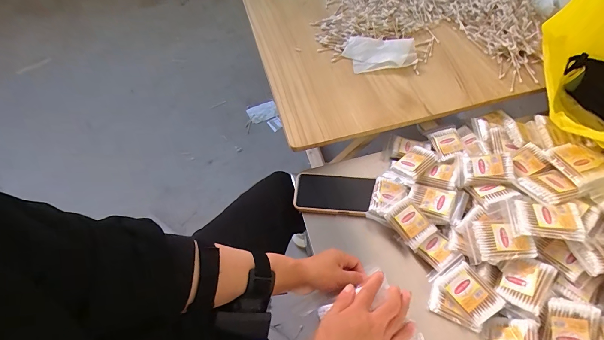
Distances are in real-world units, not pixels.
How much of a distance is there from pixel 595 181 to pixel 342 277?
40.3 cm

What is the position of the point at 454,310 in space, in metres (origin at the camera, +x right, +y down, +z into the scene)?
(0.227, 0.209, 0.445)

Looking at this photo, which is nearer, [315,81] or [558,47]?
[558,47]

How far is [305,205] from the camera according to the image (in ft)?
1.80

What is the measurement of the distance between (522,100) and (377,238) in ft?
1.81

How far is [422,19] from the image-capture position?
0.78 m

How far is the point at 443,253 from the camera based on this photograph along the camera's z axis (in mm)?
477

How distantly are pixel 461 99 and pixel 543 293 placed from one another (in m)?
0.39

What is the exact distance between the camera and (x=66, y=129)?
4.291ft

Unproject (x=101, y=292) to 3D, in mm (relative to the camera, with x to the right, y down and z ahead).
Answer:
(-170, 104, 253)

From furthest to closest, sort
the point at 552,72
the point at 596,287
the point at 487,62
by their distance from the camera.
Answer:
the point at 487,62
the point at 552,72
the point at 596,287

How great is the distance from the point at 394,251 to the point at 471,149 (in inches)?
10.53

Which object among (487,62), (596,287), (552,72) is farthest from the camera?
(487,62)

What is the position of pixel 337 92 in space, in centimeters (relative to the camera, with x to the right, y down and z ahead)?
(7.9, -17.2, 66.1)

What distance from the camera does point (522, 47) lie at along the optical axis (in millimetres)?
690

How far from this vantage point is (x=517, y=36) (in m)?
0.70

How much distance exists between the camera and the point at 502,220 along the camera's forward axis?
45.4 cm

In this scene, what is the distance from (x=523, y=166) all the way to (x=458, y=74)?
0.27m

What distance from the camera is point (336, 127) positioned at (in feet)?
1.94

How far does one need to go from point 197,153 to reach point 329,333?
3.318 ft

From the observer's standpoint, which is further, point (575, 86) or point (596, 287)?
point (575, 86)

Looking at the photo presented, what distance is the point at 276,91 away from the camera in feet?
2.09
